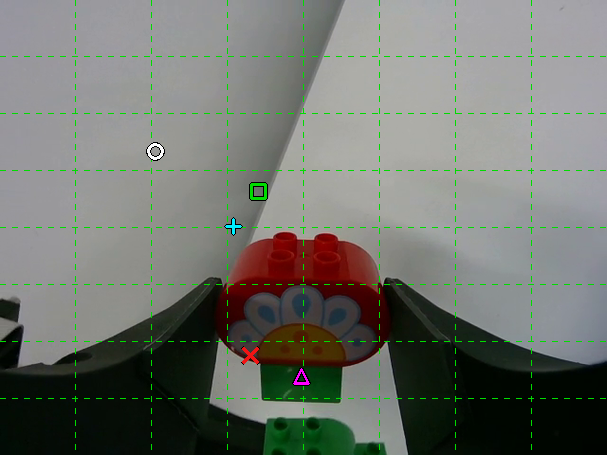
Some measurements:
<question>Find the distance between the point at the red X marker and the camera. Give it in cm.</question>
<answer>13.6 cm</answer>
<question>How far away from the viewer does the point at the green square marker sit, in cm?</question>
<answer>62.1 cm</answer>
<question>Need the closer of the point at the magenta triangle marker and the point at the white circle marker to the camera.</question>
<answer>the point at the magenta triangle marker</answer>
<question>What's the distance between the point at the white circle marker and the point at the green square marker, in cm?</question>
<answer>18.1 cm</answer>
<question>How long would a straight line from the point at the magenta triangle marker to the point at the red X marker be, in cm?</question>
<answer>2.1 cm</answer>
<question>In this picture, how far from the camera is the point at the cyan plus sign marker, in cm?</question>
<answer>61.8 cm</answer>
